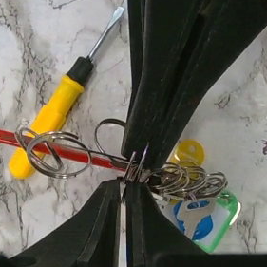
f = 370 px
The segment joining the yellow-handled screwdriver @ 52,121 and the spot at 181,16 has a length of 18.2 centimeters.
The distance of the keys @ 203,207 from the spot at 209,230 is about 1.6 centimeters.
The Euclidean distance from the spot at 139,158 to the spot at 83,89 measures 14.8 centimeters.
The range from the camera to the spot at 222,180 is 24.0 centimeters.
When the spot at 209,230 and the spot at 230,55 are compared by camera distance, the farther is the spot at 209,230.
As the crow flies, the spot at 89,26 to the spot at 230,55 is 20.3 centimeters.
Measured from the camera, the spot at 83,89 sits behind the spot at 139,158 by 13.7 centimeters.
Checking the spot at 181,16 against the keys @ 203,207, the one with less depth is the spot at 181,16.
